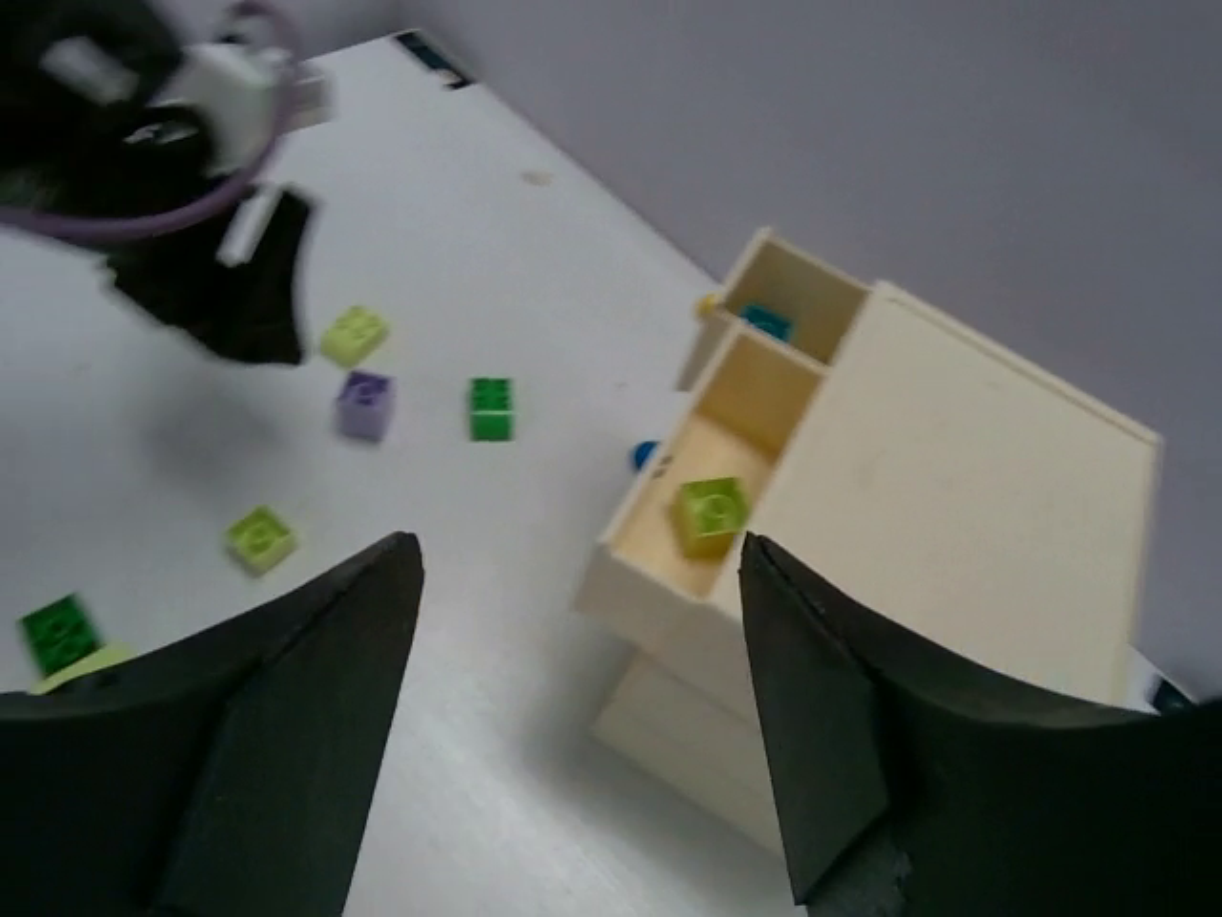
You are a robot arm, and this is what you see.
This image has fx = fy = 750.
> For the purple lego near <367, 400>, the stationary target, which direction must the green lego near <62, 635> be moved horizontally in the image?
Right.
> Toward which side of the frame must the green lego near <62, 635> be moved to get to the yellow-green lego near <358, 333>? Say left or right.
Right.
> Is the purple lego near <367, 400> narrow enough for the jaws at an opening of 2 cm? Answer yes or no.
No.
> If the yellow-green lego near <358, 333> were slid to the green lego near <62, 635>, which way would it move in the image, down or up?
Down.
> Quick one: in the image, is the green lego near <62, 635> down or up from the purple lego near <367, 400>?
Down.
